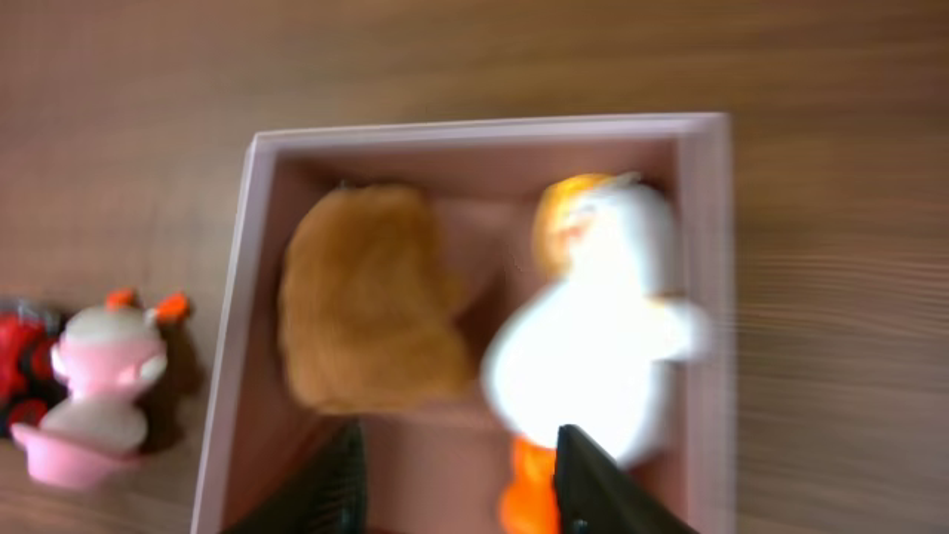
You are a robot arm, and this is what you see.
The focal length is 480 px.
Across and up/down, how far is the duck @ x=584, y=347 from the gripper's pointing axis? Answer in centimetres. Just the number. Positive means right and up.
4.5, -3.7
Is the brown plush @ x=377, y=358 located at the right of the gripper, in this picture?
Nope
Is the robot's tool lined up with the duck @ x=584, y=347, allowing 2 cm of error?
Nope
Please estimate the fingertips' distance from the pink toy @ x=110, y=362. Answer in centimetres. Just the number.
28.7
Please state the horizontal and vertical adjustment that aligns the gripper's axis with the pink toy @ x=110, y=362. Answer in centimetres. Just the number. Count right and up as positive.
-21.6, -10.0
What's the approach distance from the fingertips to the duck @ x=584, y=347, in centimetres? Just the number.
8.7
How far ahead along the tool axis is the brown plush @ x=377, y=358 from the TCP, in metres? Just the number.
0.102
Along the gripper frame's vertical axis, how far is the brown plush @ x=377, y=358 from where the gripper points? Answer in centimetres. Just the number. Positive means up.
-5.3
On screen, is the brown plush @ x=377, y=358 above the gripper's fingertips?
Yep
